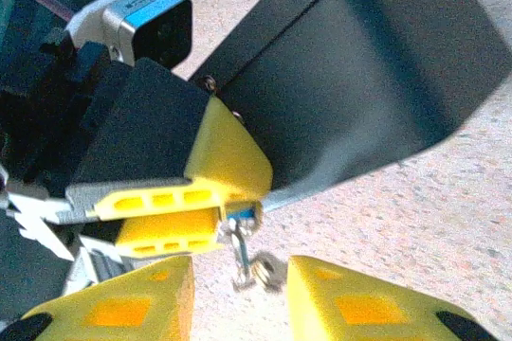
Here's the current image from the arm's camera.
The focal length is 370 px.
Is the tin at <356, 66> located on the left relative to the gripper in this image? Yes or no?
no
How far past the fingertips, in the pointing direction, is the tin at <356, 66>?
around 4.5 cm
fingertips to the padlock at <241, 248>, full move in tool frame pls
right: 0.1 cm, then down: 3.4 cm, then forward: 4.6 cm
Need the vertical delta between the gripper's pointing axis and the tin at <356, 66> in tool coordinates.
up: 4.1 cm
